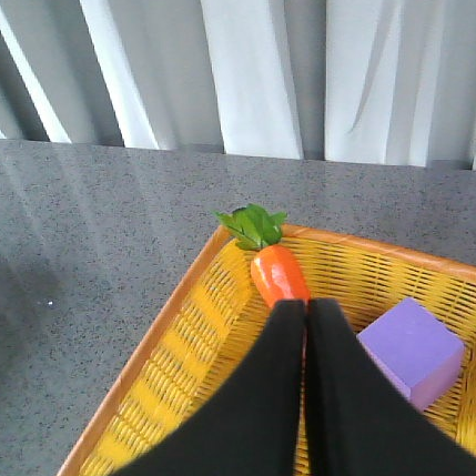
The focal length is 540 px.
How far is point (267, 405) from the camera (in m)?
0.073
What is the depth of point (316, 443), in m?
0.068
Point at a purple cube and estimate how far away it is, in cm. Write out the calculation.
Position in the image: (411, 345)
Edge pixels: (385, 312), (448, 388)
Size in the image = sqrt((448 - 385)**2 + (388 - 312)**2) = 99 px
Actual size ~ 8.1 cm
Distance = focal length * actual size / size in the image = 540 * 8.1 / 99 = 44.2 cm
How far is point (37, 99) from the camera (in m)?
0.684
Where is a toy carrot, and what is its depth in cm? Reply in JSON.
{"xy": [275, 269], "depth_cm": 48.0}
